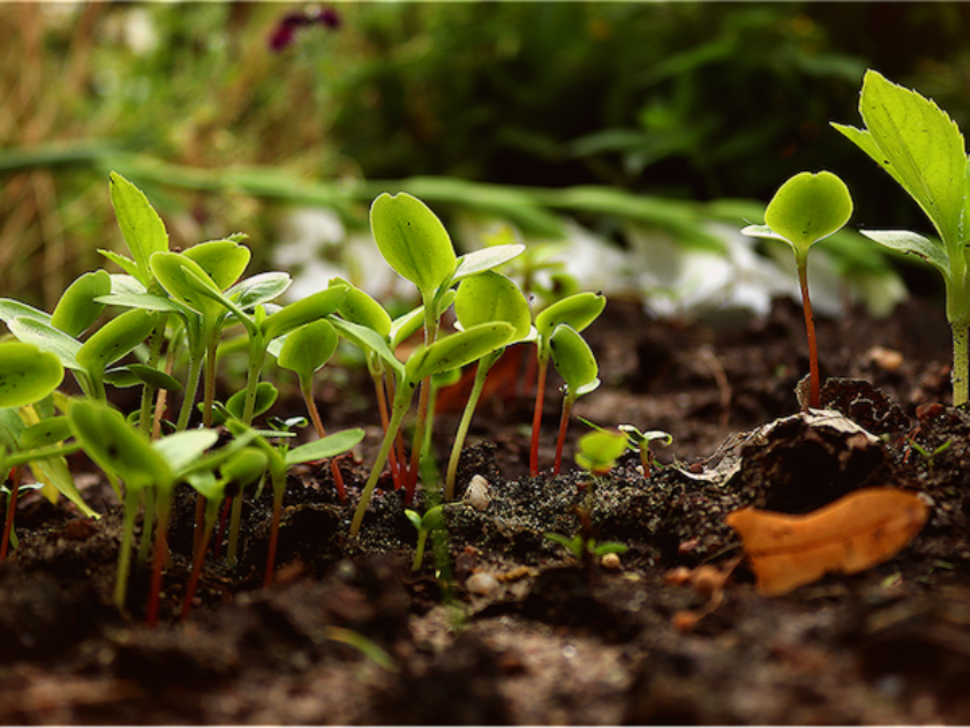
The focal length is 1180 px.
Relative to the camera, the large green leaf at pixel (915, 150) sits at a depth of 22 cm.
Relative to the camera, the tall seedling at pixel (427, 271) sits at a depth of 22 cm.
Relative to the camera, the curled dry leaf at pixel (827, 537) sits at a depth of 19 cm.
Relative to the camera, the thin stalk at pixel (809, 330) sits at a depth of 23 cm.
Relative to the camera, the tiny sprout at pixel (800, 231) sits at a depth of 22 cm.
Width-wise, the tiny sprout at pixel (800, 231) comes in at 2 cm.
